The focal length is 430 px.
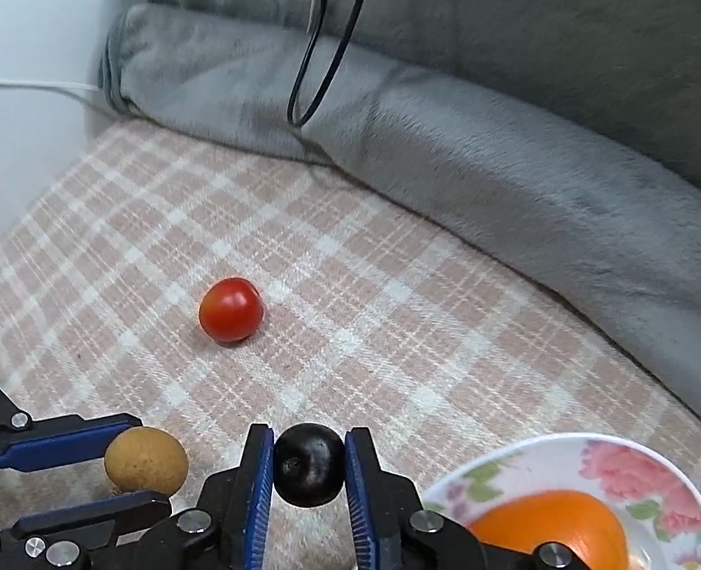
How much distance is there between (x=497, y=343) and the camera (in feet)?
0.666

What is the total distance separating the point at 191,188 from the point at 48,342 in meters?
0.143

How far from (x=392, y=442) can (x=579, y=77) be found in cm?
19.4

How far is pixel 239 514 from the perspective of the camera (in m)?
0.075

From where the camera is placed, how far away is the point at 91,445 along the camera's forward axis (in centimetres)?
13.0

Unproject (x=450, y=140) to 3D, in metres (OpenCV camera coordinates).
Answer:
(0.050, -0.071, 0.200)

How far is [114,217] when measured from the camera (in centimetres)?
27.6

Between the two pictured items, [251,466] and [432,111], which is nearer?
[251,466]

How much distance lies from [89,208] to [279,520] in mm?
268

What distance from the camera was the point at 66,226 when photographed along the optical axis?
282 mm

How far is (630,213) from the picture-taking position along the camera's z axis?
0.540 feet

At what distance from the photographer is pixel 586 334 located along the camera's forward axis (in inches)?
7.89

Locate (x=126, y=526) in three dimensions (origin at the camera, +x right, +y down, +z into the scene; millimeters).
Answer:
(-71, 77, 109)

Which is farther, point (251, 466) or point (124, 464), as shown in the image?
point (124, 464)

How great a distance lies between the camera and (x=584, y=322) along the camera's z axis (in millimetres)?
204

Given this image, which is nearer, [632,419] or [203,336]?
[632,419]

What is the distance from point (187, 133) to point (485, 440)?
30.0 cm

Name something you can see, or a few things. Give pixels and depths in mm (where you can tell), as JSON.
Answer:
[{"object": "red tomato", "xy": [232, 310], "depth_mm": 201}, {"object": "floral plate", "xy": [678, 498]}]
